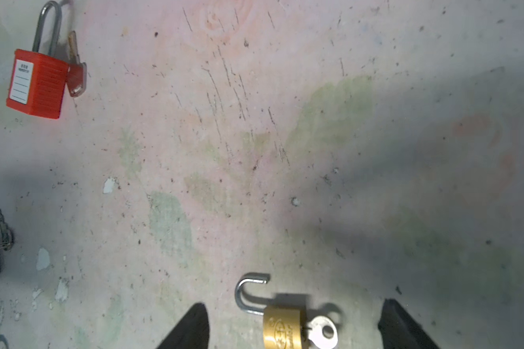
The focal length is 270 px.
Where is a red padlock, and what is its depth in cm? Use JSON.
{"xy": [40, 72], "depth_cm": 20.5}
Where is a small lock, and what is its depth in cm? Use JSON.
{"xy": [288, 332], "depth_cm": 12.4}
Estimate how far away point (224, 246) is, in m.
0.151
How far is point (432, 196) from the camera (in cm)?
11.1
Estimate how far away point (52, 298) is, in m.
0.215
